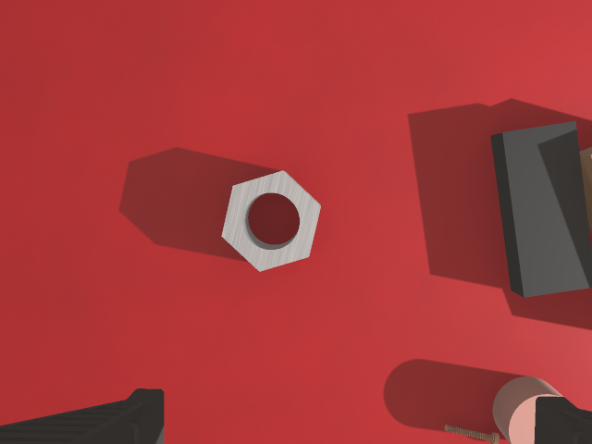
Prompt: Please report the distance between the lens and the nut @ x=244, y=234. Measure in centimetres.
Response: It's 24.8 cm away.

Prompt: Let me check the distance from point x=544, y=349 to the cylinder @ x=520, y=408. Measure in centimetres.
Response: About 3.5 cm.

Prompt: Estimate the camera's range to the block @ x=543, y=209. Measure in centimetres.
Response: Close to 24.7 cm.

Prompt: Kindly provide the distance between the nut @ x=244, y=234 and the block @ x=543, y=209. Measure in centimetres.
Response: 12.8 cm

